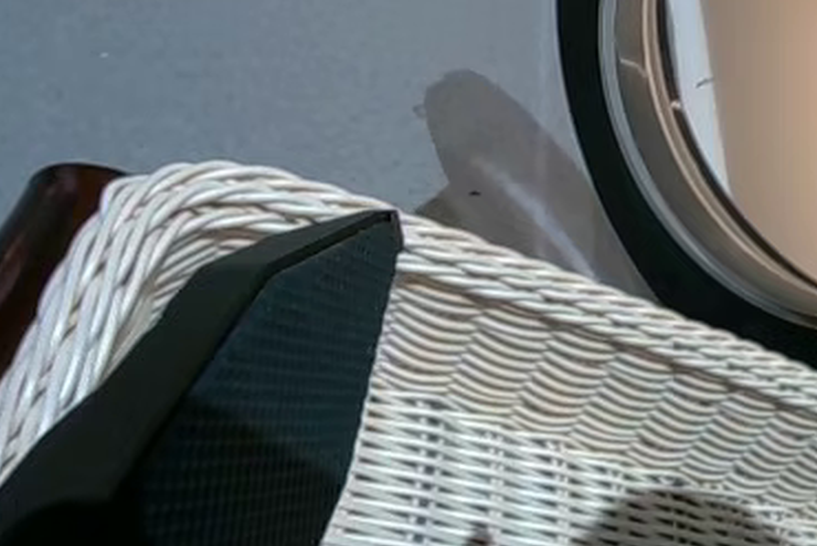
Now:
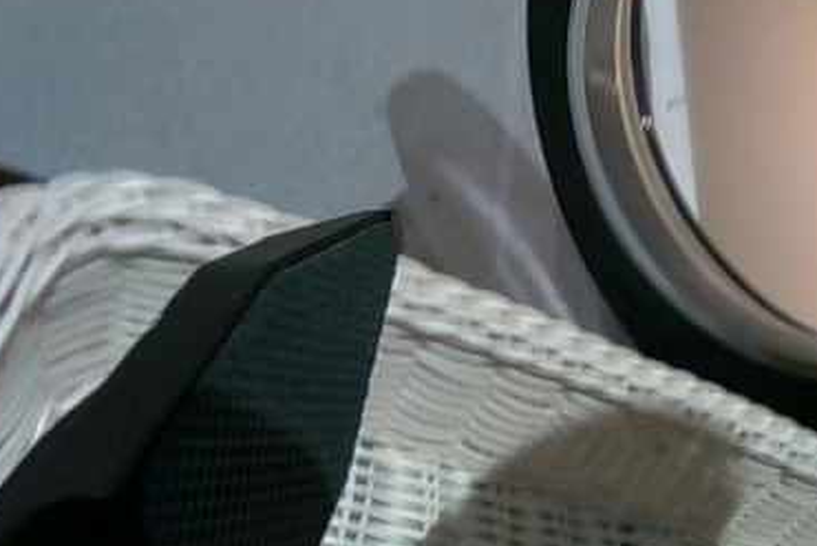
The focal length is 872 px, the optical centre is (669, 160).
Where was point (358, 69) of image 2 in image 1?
[395, 72]
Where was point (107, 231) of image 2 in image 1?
[204, 214]
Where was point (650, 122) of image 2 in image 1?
[679, 105]
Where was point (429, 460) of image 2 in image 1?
[492, 421]
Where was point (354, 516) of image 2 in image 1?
[428, 470]
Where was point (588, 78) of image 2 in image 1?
[619, 65]
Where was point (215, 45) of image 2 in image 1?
[258, 56]
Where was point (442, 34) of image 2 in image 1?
[473, 34]
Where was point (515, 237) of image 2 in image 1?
[553, 227]
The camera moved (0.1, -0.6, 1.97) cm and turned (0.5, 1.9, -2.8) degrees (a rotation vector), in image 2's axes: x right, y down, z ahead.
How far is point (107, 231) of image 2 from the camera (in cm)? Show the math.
Same point in image 1: (204, 214)
Lens distortion: too large to triangulate
Depth ≈ 18.0 cm
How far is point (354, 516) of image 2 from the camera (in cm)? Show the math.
Same point in image 1: (428, 470)
Lens distortion: small
Without the rotation = (428, 470) rotated by (-0.5, -1.9, 2.8) degrees = (380, 469)
Parallax in y = 469 - 516 = -47 px
Pixels from centre = 469 - 160 = 309 px
Depth = (focal length · move down - pixels from centre · move ahead) / parallax = (872 · (-0.6) - 309 · 1.97) / (-47) = (-523.2 - 608.73) / (-47) = -1131.93 / (-47) = 24.1 cm
